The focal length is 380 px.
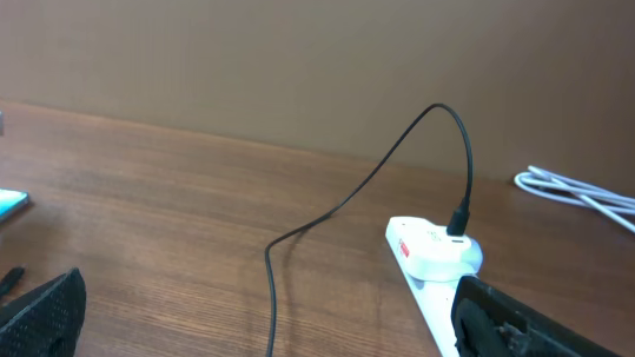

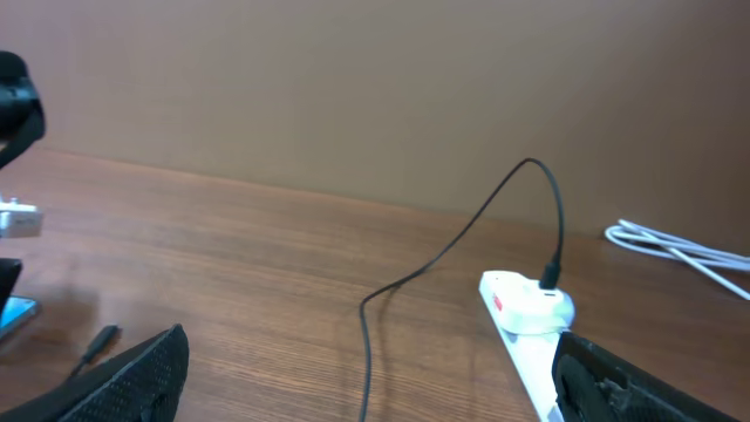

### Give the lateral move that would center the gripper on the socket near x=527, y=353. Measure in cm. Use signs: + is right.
+13.2

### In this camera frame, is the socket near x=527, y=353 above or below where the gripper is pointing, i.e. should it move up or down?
down

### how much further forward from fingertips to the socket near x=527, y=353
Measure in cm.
17.1

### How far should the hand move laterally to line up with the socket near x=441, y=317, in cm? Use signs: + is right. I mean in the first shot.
+13.8

